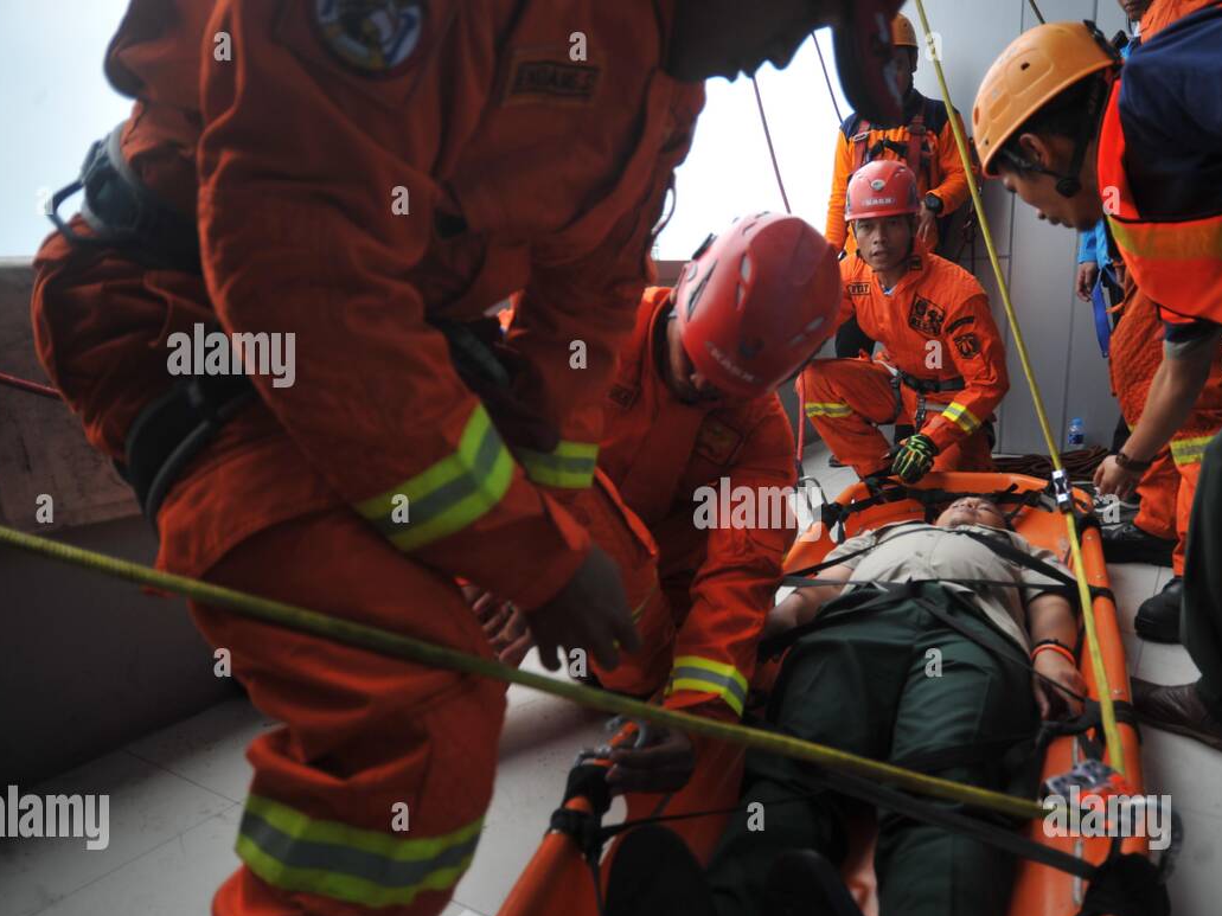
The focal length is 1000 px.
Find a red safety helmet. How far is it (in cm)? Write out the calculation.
Pixel: (757, 303)
Edges: (712, 385), (803, 221)
Size in pixels = √((803 - 712)² + (385 - 221)²) = 188 px
Physical size ≈ 26.6 cm
Distance from the camera = focal length × physical size / size in pixels = 1000 × 26.6 / 188 = 141.5 cm
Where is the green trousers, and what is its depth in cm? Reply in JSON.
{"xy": [895, 724], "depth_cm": 140.2}
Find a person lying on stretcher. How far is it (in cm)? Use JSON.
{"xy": [793, 833], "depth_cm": 122.1}
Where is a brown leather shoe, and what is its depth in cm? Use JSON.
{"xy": [1195, 721], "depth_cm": 165.7}
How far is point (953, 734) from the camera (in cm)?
131.8
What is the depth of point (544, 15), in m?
0.785
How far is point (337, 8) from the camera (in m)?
0.687
